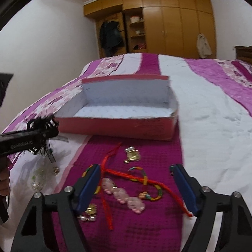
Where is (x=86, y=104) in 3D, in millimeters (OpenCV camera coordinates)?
(-134, -73, 388)

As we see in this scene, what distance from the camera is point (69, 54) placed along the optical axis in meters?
1.882

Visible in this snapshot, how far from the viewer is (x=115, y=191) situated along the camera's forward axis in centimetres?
13.1

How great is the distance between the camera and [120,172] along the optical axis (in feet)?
0.533

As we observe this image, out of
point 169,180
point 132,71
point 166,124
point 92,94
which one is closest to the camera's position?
point 169,180

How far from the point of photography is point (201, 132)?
0.664 feet

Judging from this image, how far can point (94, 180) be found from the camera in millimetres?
89

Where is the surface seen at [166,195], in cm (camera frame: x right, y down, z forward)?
(4.8, 8.4, 12.1)

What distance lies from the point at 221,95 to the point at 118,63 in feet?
3.306

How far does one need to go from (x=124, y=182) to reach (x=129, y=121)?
96 mm

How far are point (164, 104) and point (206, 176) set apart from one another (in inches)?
9.19

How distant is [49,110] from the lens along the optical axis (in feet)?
1.355

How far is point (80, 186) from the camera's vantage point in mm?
73

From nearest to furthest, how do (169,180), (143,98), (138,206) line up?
(138,206)
(169,180)
(143,98)

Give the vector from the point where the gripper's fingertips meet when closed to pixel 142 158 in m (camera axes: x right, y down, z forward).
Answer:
(0.013, 0.005, 0.051)

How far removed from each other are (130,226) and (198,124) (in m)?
0.229

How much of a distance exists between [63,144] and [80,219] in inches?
6.48

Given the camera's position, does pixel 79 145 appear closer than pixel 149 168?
No

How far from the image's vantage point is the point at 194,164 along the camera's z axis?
0.148 meters

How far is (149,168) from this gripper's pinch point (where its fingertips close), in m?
0.043

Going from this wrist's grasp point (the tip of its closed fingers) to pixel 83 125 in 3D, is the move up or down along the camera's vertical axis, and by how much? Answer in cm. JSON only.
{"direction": "up", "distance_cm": 4.7}

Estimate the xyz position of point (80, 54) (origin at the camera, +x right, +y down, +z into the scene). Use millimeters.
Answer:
(-1044, -1604, 2198)

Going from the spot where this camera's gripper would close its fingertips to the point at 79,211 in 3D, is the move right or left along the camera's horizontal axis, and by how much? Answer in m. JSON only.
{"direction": "left", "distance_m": 0.043}

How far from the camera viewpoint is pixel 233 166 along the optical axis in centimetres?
12.4

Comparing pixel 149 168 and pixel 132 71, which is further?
pixel 132 71

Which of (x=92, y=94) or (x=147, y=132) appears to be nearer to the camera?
(x=147, y=132)
